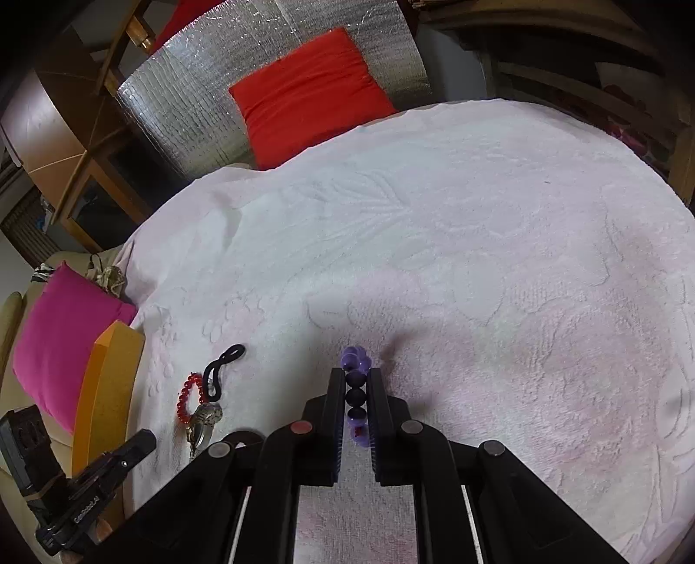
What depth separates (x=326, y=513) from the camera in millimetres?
133

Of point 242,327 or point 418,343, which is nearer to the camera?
point 418,343

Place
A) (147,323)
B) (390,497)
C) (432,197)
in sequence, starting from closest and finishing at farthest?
(390,497) < (432,197) < (147,323)

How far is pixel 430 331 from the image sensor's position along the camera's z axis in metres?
0.174

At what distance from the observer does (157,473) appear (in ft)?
0.650

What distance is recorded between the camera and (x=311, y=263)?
25.7cm

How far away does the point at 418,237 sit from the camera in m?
0.222

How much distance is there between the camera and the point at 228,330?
0.261 meters

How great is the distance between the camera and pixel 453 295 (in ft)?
0.595

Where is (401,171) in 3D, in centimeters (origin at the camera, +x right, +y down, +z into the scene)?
(6.1, -16.7, 29.9)

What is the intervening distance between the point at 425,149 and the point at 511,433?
347mm

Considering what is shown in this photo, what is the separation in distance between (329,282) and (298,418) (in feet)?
0.381

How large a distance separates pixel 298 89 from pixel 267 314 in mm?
684

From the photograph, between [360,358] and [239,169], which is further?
[239,169]

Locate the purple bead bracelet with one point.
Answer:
(355, 362)

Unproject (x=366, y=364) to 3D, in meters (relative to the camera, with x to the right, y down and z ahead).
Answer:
(0.008, 0.031, 0.137)

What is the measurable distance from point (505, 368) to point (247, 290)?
258mm

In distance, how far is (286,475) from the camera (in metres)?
0.058
